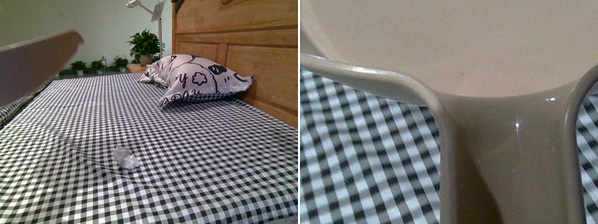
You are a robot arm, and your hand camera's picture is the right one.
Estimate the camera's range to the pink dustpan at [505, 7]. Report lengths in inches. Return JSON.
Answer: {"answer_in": 6.3}
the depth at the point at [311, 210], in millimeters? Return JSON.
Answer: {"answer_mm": 363}
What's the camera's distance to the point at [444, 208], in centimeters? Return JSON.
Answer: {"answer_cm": 7.2}
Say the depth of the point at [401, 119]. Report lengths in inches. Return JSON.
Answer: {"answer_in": 16.8}
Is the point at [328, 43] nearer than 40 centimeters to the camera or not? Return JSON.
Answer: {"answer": true}
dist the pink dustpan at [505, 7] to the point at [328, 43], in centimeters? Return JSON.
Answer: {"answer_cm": 7.9}
